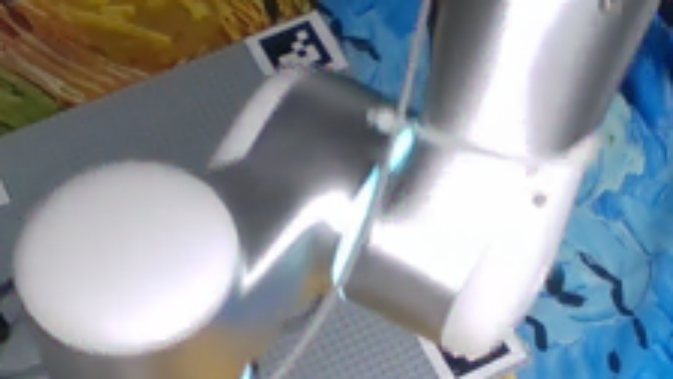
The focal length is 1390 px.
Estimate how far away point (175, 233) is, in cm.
55.8
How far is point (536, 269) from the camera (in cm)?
63.8
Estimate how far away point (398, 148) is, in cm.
64.4
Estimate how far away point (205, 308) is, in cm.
58.0
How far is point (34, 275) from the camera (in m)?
0.551
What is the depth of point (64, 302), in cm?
54.9
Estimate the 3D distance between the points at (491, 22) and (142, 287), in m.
0.186
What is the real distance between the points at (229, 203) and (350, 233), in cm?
8.0
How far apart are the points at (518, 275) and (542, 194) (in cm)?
3.9
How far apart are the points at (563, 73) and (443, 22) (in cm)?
5.9
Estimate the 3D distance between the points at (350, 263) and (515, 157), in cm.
9.5
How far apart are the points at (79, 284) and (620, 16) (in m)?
0.253
